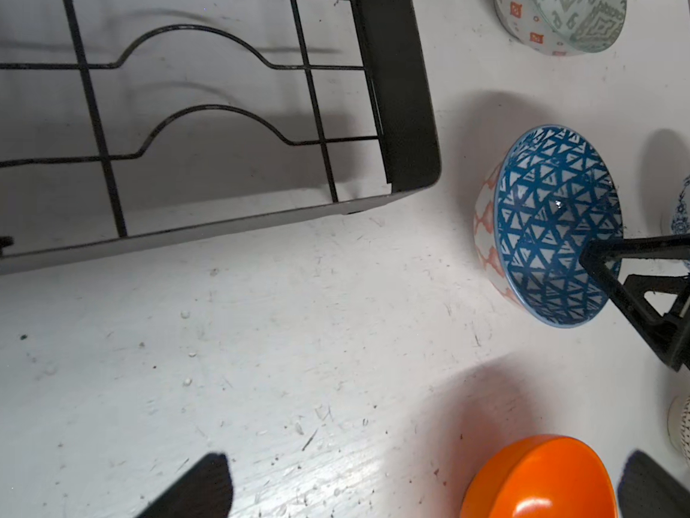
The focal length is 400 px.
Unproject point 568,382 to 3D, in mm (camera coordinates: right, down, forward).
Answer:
(177, 92, 296)

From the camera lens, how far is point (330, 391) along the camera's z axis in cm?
23.0

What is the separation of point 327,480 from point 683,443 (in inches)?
12.63

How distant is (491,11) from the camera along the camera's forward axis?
28.5 centimetres

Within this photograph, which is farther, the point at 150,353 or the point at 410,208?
the point at 410,208

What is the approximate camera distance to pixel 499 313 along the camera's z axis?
27.4 cm

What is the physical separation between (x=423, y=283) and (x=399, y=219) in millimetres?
41

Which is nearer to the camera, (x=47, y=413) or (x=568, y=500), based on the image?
(x=47, y=413)

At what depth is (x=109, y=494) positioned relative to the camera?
0.196 metres

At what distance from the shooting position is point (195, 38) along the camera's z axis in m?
0.205

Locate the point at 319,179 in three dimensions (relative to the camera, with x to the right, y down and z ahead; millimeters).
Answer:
(-12, -42, 231)

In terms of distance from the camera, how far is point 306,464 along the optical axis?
0.224 metres

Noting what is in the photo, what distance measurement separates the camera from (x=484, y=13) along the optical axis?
0.927 feet

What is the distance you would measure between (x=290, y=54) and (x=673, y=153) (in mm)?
405

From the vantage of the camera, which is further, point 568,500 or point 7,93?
point 568,500

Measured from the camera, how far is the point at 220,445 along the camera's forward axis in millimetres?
211

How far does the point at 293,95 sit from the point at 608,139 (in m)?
0.290

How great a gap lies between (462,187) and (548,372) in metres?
0.149

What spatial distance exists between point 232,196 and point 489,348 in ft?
0.609

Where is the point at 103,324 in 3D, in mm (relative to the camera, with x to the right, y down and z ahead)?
(-100, 25, 197)

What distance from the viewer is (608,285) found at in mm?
203
